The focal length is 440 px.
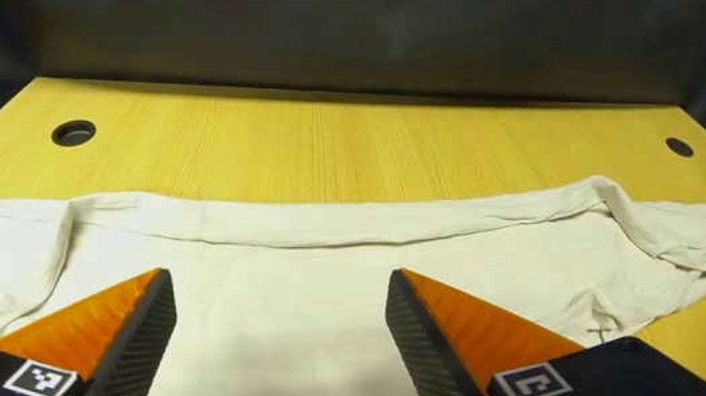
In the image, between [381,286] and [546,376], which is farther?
[381,286]

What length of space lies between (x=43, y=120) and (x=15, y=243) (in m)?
0.24

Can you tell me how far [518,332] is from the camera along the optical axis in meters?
0.11

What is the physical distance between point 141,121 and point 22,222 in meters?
0.21

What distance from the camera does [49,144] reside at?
0.40 meters

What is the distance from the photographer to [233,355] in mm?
266

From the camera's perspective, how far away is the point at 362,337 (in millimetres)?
289

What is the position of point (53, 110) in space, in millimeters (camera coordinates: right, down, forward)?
(-382, -107, 443)

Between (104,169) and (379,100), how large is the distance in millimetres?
350

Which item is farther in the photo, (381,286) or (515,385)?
(381,286)

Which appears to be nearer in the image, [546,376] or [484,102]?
[546,376]

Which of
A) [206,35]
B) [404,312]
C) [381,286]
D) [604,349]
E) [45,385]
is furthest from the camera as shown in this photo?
[206,35]

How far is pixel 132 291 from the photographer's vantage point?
0.412ft

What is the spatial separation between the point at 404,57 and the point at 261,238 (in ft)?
0.99

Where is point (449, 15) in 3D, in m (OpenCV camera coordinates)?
(0.118, -0.230, 0.443)

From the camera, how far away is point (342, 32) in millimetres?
450

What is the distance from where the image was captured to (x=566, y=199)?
15.47 inches

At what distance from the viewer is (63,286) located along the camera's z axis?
271 millimetres

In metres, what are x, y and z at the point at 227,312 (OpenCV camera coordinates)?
(-0.084, 0.096, 0.289)

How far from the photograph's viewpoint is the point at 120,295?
4.78 inches

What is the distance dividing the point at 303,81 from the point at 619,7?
1.464 ft

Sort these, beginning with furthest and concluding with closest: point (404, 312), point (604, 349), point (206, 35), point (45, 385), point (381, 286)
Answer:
point (206, 35) → point (381, 286) → point (404, 312) → point (604, 349) → point (45, 385)

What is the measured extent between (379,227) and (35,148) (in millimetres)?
387
